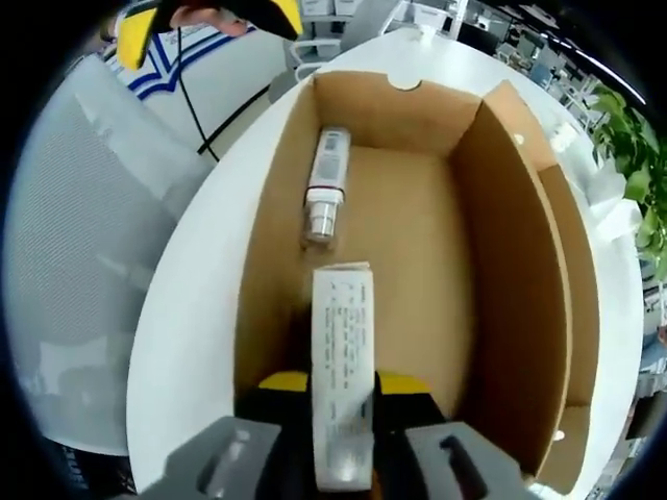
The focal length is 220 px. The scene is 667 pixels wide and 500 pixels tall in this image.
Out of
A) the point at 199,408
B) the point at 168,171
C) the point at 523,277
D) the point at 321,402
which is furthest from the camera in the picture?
the point at 168,171

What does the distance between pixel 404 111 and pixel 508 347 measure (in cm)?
21.1

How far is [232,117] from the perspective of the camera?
1.325m

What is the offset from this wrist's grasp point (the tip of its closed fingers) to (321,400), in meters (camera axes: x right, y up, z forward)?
(-0.021, -0.002, -0.045)

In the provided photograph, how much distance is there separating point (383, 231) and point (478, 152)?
0.119 metres

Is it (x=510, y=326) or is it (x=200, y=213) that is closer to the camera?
(x=510, y=326)

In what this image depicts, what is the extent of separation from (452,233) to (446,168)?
0.082 meters

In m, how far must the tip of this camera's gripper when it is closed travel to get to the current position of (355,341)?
0.040

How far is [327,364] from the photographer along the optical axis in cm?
9.1

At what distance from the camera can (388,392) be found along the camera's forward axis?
82 millimetres

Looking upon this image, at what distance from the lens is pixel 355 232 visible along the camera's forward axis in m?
0.175

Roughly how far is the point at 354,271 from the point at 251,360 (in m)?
0.064

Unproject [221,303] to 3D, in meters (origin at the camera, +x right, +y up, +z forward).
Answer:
(-0.100, -0.029, 0.159)

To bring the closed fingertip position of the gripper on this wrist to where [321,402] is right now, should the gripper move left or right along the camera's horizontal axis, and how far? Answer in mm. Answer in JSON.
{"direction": "left", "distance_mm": 21}

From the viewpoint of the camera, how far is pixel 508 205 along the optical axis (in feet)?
0.407

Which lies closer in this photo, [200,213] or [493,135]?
[493,135]

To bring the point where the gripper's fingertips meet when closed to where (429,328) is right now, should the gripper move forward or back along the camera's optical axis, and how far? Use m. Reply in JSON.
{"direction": "forward", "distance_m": 0.025}

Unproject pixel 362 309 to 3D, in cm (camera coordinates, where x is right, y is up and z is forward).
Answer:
(0.9, -1.9, 10.0)

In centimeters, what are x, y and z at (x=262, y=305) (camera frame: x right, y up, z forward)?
(-3.8, -1.8, 9.9)

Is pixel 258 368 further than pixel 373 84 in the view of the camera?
No

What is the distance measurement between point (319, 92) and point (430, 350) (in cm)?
22.8

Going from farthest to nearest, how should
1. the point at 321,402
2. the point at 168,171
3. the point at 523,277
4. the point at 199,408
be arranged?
1. the point at 168,171
2. the point at 199,408
3. the point at 523,277
4. the point at 321,402

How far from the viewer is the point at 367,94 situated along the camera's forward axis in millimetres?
143

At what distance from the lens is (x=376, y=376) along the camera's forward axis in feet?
0.315

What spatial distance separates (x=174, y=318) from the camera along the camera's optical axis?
0.154 meters

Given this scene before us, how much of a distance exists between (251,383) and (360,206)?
15.5 centimetres

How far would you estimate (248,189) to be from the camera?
193 mm
